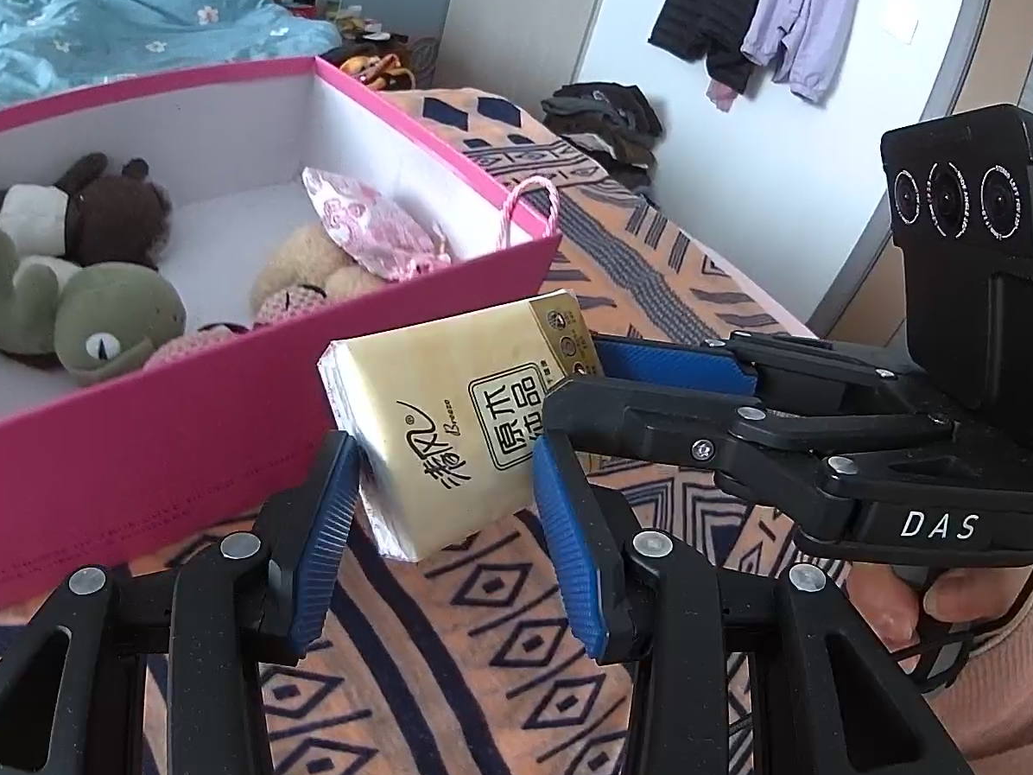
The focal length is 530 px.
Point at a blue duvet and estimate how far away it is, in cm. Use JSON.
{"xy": [40, 46], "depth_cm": 80.7}
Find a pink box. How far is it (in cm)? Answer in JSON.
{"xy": [117, 469], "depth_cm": 14.1}
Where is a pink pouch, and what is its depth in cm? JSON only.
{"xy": [372, 223], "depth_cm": 26.6}
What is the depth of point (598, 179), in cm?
54.9
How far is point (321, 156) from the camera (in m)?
0.374
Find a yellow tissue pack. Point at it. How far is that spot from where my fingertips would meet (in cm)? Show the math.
Where the fingertips would meet: at (448, 448), depth ~ 13.1 cm
Yellow tissue pack: at (459, 422), depth ~ 12.1 cm
Ahead = object depth - fingertip depth = 12.1 - 13.1 = -1.0 cm
Right of the fingertips ~ 0.2 cm
Down from the fingertips ~ -0.9 cm
Straight-line distance = sqrt(ahead**2 + right**2 + down**2) = sqrt((-1.0)**2 + 0.2**2 + (-0.9)**2) = 1.4 cm
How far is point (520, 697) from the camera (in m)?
0.172
